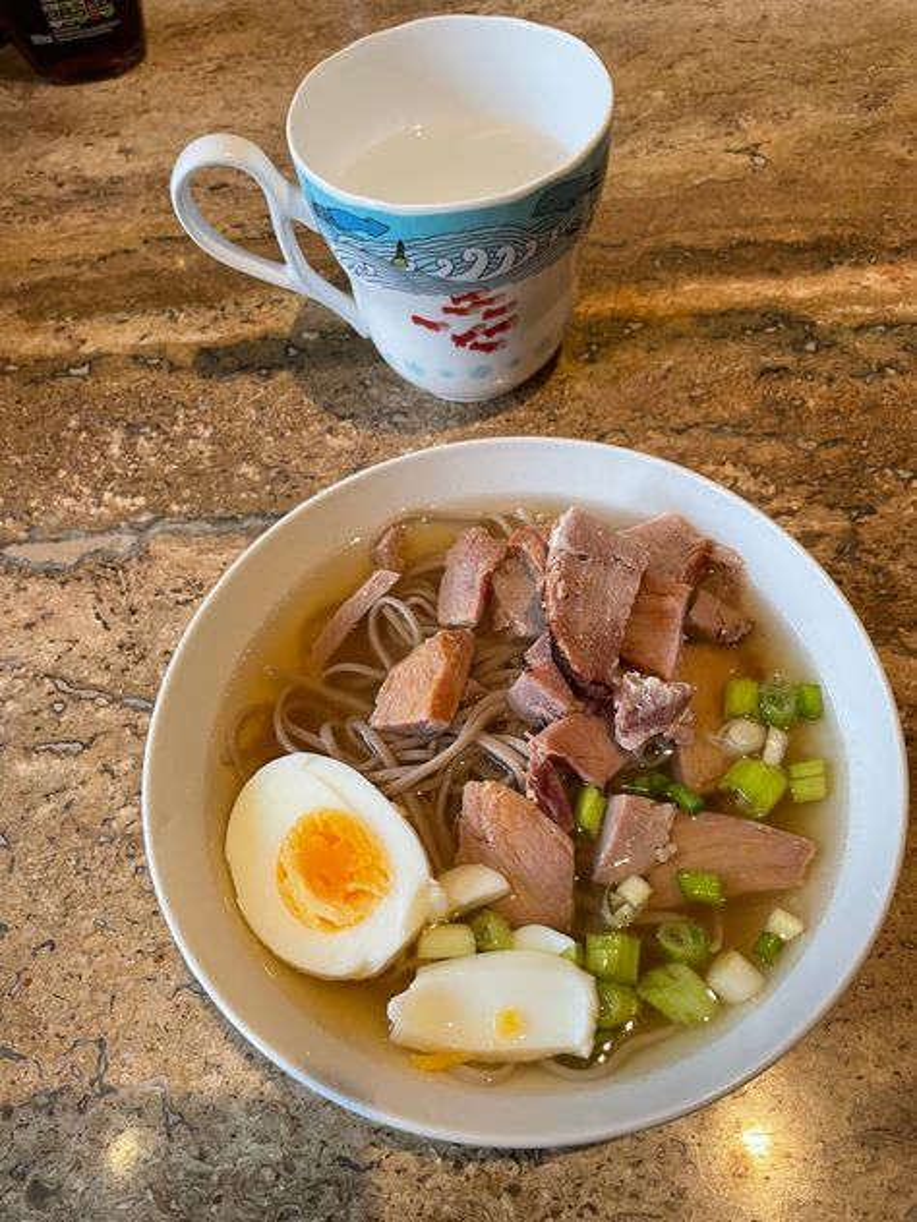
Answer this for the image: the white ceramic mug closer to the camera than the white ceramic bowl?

no

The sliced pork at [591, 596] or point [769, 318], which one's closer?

the sliced pork at [591, 596]

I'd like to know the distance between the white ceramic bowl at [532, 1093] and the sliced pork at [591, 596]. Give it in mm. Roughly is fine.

approximately 126 millimetres

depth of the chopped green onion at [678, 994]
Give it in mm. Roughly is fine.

approximately 397 millimetres

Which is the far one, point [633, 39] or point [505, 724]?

point [633, 39]

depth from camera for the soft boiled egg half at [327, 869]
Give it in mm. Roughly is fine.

approximately 409 millimetres

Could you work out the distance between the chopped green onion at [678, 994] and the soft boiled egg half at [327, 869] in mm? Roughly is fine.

approximately 90 millimetres

